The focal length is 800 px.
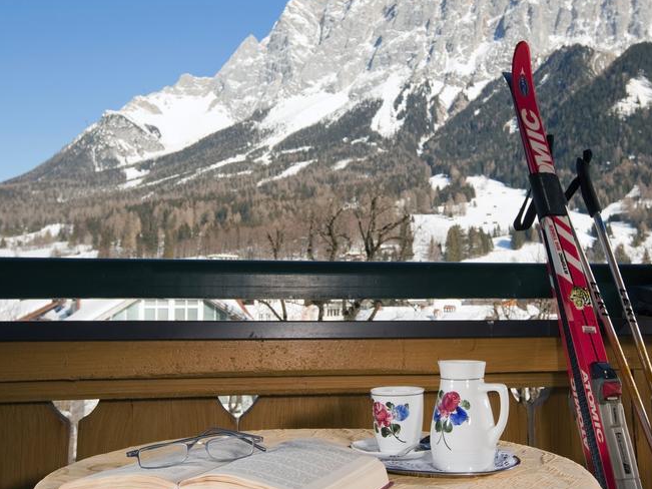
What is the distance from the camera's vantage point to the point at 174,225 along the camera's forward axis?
48.0 ft

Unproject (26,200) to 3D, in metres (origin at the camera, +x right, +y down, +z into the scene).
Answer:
(-6.46, -0.95, 18.01)

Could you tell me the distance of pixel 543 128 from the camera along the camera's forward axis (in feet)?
4.72

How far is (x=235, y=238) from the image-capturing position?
42.3ft

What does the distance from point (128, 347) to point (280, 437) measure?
1.21 feet

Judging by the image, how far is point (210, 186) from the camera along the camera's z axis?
62.1 ft

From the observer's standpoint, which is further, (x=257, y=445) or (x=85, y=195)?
(x=85, y=195)

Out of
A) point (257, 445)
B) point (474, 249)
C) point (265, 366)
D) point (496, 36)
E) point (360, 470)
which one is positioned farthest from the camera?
point (496, 36)

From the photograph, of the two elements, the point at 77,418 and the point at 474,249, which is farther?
the point at 474,249

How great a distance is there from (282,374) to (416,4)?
128 ft

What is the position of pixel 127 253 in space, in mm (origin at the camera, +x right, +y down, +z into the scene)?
(-3877, 164, 16173)

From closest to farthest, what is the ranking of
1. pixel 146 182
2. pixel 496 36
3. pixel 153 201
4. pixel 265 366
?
1. pixel 265 366
2. pixel 153 201
3. pixel 146 182
4. pixel 496 36

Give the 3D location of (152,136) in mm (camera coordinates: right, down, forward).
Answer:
(-6191, -3876, 29423)

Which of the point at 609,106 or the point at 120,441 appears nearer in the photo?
the point at 120,441

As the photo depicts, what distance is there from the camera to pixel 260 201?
16139 mm

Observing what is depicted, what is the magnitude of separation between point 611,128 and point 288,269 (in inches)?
715

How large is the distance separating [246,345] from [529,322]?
1.60 ft

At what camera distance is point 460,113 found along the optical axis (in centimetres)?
1996

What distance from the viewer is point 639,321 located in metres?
1.41

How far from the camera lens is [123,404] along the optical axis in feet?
4.39

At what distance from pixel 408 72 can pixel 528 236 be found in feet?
63.1

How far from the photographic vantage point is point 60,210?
18.5m

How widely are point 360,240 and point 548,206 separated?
15.8 meters
